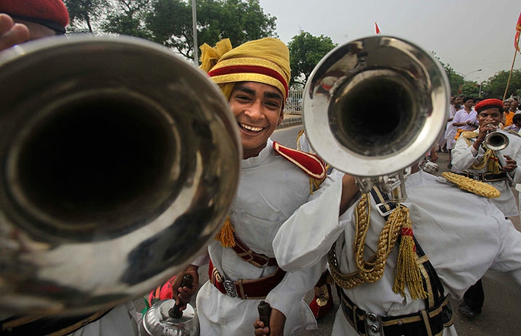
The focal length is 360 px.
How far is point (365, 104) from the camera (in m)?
0.782
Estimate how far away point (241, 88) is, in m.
0.964
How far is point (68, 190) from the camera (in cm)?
64.7
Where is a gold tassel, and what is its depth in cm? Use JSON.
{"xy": [407, 262], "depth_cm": 85.6}
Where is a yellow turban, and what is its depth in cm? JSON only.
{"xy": [248, 63], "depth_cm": 97.4}
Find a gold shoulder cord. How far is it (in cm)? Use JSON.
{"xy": [382, 252], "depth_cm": 85.1}
